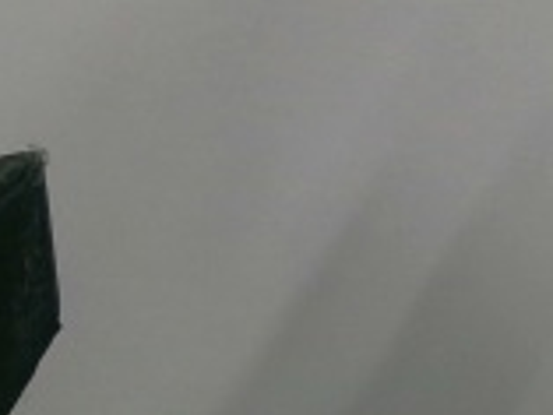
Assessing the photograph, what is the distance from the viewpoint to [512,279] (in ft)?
0.472

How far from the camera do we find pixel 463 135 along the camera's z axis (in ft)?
0.511

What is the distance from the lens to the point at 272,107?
0.169 meters

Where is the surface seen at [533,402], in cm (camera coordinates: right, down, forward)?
(4.6, 3.4, 13.6)

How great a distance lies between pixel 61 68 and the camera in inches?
7.31

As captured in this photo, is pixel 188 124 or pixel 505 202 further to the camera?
pixel 188 124

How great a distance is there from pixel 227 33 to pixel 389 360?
3.29 inches

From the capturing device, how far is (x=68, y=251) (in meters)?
0.169

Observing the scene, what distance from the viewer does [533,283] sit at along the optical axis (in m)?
0.143

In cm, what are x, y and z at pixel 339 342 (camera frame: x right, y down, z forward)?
(1.2, 2.5, 14.8)

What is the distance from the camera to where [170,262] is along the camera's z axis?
16.2cm

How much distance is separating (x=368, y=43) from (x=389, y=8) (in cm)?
1.0

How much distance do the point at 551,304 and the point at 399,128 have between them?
0.153 ft

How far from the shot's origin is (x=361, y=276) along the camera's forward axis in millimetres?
151

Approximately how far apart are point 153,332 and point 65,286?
23 mm

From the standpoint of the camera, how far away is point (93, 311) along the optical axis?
16.3cm

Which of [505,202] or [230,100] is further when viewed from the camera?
[230,100]

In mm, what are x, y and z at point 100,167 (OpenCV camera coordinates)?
(-39, -9, 174)

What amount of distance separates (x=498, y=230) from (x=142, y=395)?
0.076 metres
